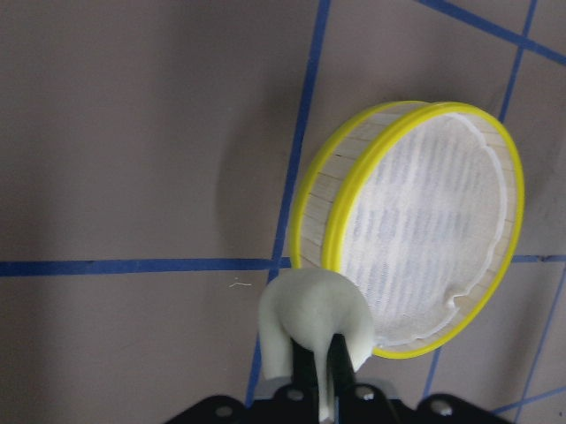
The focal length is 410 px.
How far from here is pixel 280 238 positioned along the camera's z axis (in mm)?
340

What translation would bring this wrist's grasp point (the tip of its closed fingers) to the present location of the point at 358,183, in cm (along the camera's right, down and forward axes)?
(3.8, -7.8, 12.4)

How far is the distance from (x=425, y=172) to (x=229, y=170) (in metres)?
0.176

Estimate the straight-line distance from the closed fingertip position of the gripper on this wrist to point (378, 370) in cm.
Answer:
31.7

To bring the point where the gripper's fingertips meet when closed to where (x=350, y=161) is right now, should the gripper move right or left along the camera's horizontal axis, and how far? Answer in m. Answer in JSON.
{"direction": "right", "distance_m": 0.035}

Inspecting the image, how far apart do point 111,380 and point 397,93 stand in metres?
0.327

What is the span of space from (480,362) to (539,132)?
11.93 inches

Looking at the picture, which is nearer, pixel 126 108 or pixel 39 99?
pixel 39 99

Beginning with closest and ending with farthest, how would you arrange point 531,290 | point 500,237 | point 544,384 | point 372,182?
point 372,182
point 500,237
point 531,290
point 544,384

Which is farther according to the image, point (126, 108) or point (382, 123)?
point (382, 123)

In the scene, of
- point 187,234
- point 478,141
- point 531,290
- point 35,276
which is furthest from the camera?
point 531,290

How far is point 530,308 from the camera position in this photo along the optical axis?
22.32 inches

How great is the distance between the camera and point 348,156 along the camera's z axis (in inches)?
12.00

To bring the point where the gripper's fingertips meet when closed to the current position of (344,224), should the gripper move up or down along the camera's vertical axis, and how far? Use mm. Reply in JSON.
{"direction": "up", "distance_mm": 49}

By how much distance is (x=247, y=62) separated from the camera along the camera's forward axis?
0.290 metres

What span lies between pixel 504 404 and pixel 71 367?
0.596 m

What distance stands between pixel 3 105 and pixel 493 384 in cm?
64.2

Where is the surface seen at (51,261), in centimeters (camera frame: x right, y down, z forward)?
(-15.1, 3.3, 26.3)

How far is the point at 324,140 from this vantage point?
1.101 feet

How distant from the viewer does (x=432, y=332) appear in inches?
15.19

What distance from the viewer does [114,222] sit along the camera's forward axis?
0.275 meters

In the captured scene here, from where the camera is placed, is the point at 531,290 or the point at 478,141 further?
the point at 531,290

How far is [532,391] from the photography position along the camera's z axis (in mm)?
638

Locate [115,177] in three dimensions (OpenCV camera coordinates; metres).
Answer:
(-0.112, -0.022, 0.268)

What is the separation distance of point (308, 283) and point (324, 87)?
21.4 cm

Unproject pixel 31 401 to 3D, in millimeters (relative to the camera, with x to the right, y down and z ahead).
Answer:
(-175, 131, 279)

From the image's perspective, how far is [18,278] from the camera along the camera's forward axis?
256 millimetres
